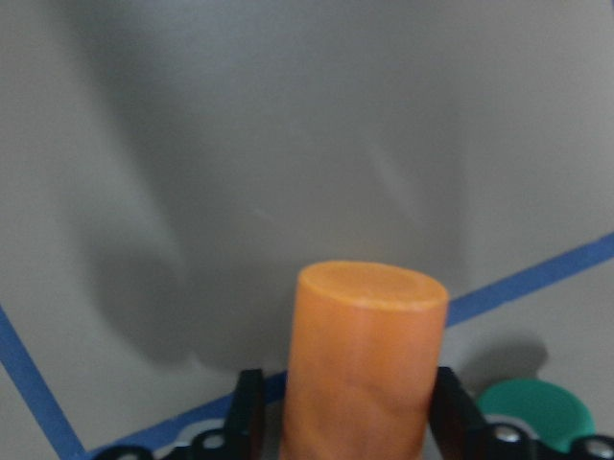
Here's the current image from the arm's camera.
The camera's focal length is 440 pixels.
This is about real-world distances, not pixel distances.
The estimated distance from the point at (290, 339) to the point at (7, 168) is 11.8 cm.
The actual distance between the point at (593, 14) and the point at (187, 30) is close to 14.7 cm.
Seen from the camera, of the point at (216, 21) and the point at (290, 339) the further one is the point at (290, 339).
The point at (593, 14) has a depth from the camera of 16.3 cm.
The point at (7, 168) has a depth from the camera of 15.1 cm.
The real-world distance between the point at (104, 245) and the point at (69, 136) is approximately 3.9 cm.
